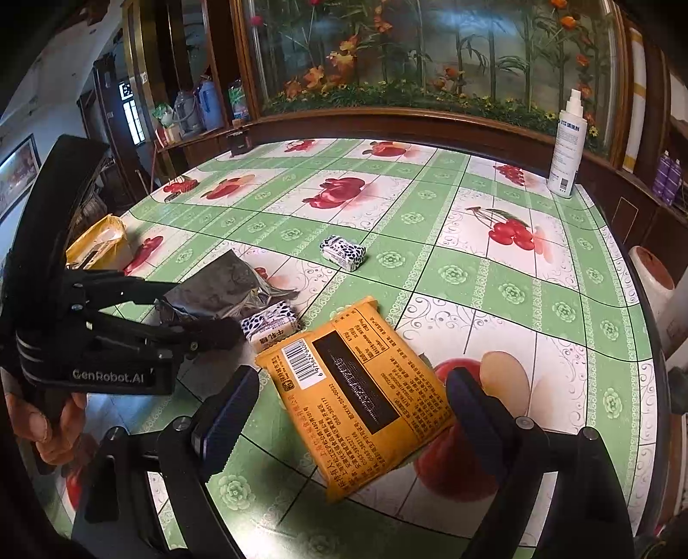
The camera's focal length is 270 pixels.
So how far is the table @ column 494, row 266 from pixel column 455, row 465? I need it in centimetres. Answer in JSON. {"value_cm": 15.5}
So how far is pixel column 403, row 108 from the orange snack packet @ column 358, row 396? I need it in centimetres. Answer in JSON. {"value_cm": 118.0}
So how far is pixel column 216, row 198 from pixel column 284, row 334? I need it in centimetres. Answer in JSON. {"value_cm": 30.4}
So how far is pixel column 355, row 394 from pixel column 497, row 208? I need it in centimetres. Answer in JSON. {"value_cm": 26.1}
What's the camera's distance to the table @ column 494, row 266? I need it in centimetres. Answer in JSON. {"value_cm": 19.4}
Is the orange snack packet @ column 358, row 396 further back in the scene than pixel column 403, row 108? Answer in JSON. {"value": false}
Let me know whether pixel column 355, row 394 is farther from the camera than 9.1 cm. Answer in JSON. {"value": true}
